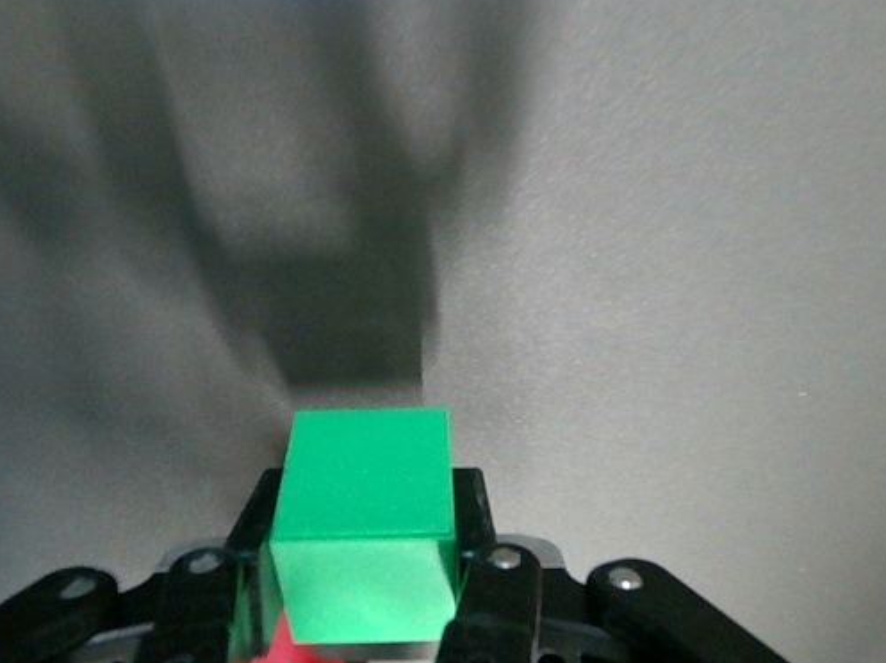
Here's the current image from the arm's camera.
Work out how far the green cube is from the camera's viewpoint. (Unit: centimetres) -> 12.8 centimetres
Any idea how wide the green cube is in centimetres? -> 3.4 centimetres
